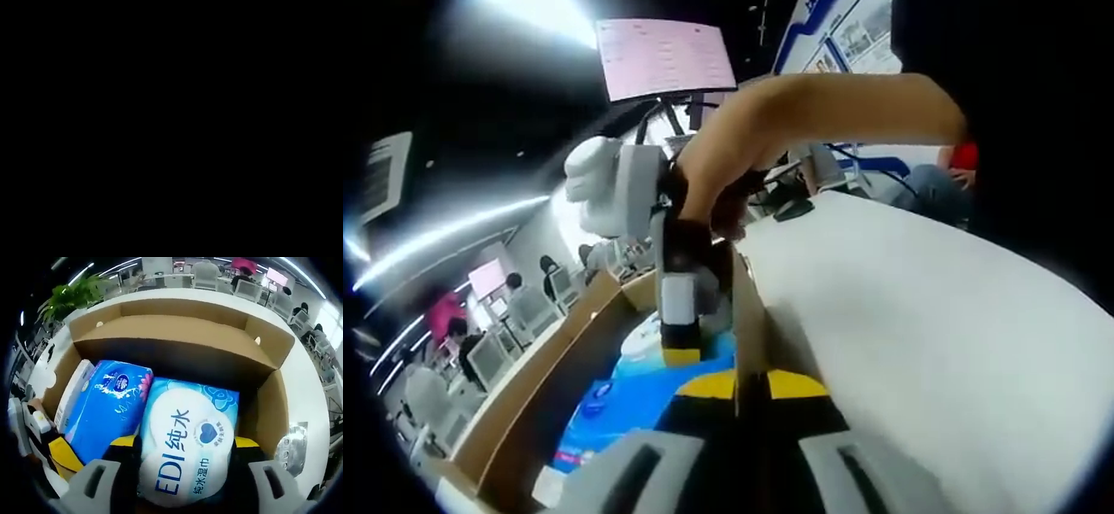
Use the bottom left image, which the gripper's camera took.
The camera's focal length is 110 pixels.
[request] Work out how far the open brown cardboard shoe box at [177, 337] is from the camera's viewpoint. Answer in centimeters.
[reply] 9.3 centimeters
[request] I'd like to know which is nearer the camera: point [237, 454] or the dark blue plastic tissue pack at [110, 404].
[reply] Point [237, 454]
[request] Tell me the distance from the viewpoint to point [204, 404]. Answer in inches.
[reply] 3.6 inches
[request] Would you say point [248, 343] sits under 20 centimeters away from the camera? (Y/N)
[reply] Y
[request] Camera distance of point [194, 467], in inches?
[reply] 2.7 inches
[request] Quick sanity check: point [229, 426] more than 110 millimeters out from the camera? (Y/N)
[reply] N
